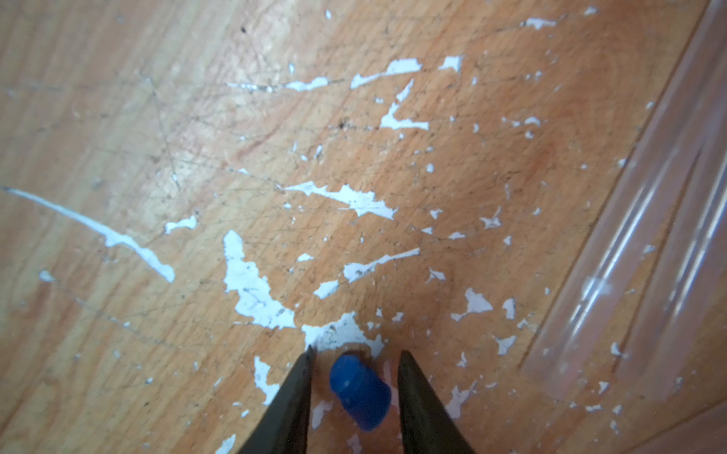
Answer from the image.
Q1. Quick question, how long is the blue stopper at (359, 389) in cm?
A1. roughly 2.6 cm

